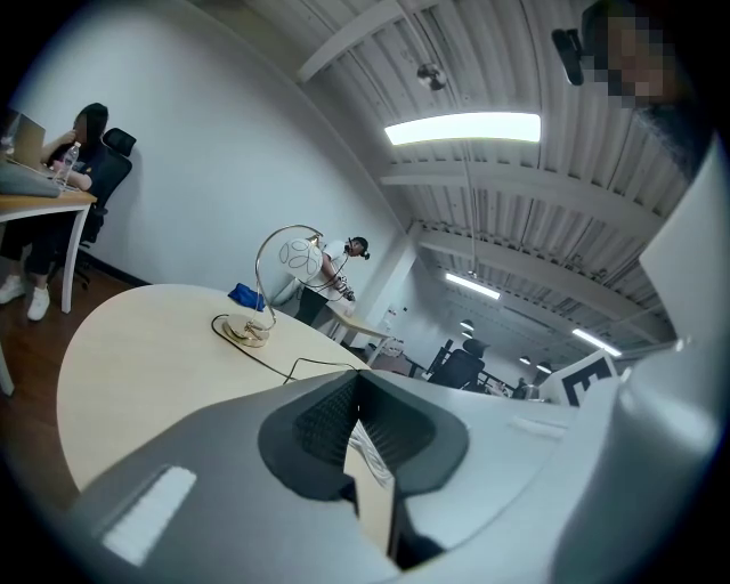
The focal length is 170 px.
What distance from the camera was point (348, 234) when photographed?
2.288 m

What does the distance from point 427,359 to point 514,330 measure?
2.602m

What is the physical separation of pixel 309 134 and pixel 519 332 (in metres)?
5.985

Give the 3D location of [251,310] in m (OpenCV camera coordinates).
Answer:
(-0.454, 0.086, 0.633)

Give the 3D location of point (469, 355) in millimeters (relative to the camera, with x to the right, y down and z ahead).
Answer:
(970, 597, 1367)

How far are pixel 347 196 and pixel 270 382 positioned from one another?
86.29 inches

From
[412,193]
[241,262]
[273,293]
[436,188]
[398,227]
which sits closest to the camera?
[241,262]

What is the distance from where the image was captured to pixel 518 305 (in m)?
3.498

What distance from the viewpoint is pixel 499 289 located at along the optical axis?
370.2 cm

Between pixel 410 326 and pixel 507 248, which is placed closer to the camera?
pixel 507 248

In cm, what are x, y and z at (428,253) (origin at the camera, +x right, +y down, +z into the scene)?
(163.4, -89.9, 408.8)

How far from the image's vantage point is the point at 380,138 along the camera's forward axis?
1.775 m

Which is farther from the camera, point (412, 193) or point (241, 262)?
point (412, 193)

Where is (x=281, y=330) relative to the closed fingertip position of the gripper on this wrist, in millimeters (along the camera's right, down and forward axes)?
(-334, 109, 534)

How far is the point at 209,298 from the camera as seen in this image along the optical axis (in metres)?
0.487

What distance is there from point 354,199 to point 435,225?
1.745 meters

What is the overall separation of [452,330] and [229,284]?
5037mm

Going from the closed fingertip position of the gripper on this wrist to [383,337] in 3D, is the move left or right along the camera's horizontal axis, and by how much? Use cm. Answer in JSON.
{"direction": "right", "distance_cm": 26.3}

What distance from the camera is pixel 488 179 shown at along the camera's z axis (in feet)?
4.261

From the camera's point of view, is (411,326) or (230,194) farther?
(411,326)

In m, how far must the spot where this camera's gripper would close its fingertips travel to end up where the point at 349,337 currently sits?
3.085

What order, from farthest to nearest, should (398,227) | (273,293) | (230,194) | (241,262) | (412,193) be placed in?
(398,227)
(412,193)
(273,293)
(241,262)
(230,194)

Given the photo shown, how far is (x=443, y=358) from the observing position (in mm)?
3870

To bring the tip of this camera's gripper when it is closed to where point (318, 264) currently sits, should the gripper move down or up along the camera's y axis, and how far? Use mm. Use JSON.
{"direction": "up", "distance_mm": 124}

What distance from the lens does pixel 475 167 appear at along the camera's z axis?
1394mm

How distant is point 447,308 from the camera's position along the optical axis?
4.686 m

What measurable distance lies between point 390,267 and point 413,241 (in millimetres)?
702
